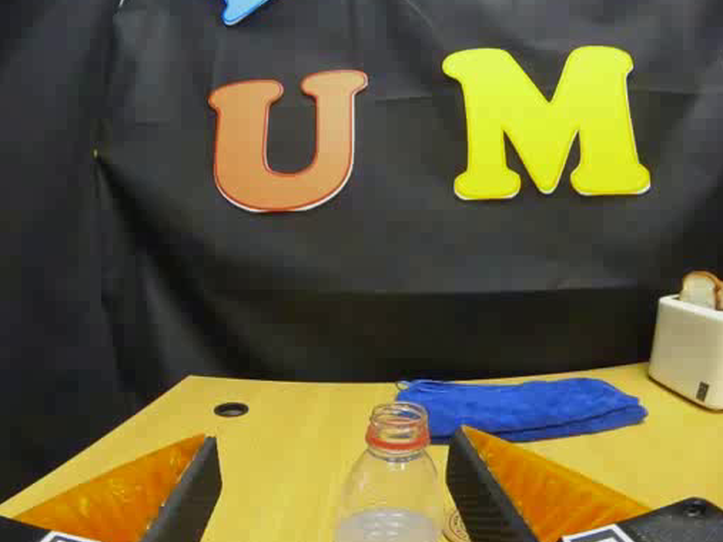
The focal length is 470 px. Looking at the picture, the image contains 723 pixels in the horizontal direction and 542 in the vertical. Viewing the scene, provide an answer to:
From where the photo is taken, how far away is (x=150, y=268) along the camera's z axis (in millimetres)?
766

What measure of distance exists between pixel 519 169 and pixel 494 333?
288 mm

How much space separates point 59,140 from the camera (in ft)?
2.126

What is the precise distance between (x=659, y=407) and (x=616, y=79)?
1.913 feet

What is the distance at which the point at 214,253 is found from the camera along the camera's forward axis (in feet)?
2.394

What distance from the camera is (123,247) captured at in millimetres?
756

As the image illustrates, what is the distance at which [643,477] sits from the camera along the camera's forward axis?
35.7 centimetres

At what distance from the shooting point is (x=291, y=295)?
0.720 meters

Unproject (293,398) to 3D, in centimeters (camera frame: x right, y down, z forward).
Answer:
(-9.9, 21.5, 64.4)

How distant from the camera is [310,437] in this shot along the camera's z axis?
51.9 centimetres

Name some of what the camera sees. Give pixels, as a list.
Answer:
- water bottle (387, 529)

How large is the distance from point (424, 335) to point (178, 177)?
0.514 metres

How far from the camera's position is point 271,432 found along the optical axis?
526 mm

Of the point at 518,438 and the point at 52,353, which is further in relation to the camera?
the point at 52,353

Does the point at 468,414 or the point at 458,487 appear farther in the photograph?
the point at 468,414

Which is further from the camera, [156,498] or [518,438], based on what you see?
[518,438]

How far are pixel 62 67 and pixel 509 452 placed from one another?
3.041 feet

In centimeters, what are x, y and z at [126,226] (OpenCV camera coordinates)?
(-43.3, -9.2, 75.9)
